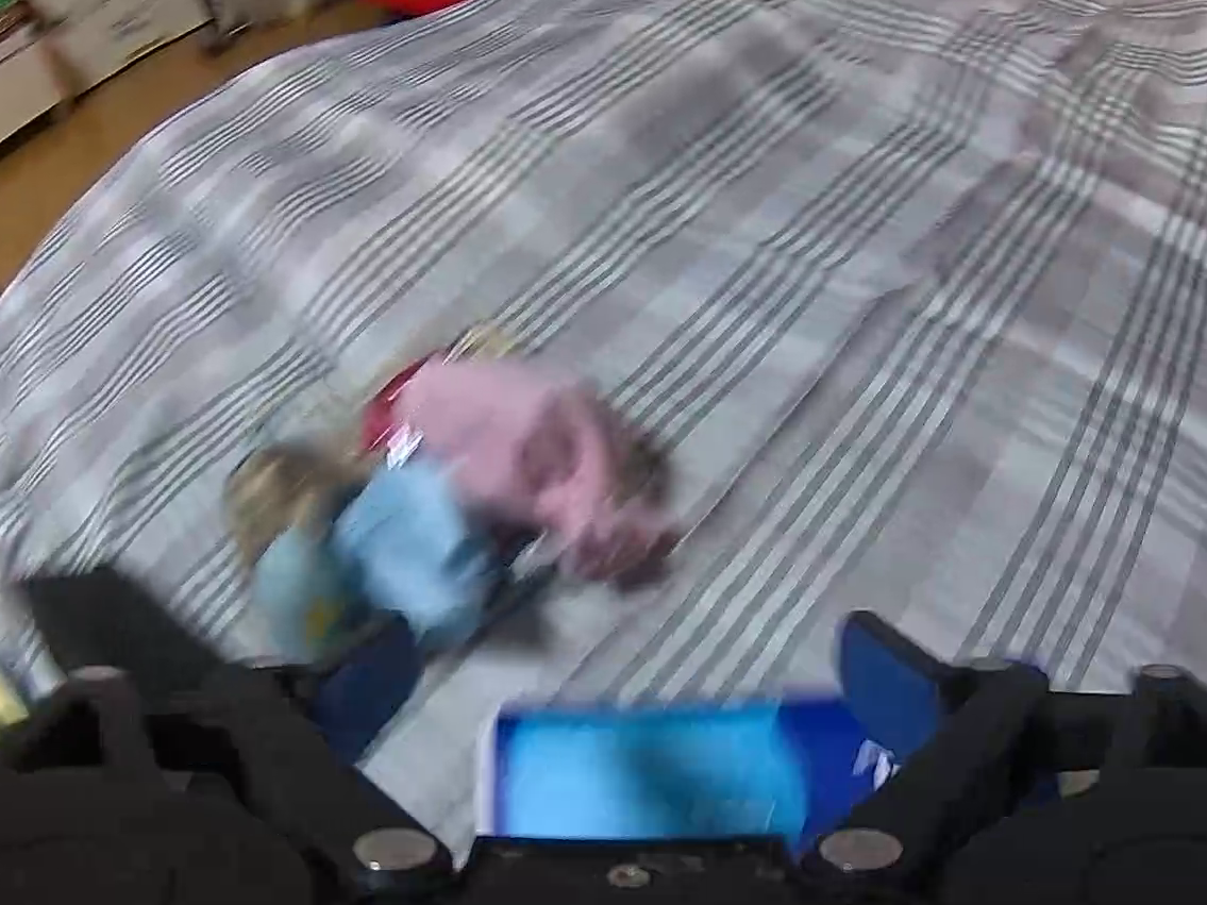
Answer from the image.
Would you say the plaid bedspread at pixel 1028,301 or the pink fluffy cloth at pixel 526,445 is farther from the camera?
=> the plaid bedspread
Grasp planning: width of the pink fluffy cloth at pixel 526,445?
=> 5.7 cm
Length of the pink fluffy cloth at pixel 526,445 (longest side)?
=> 12.1 cm
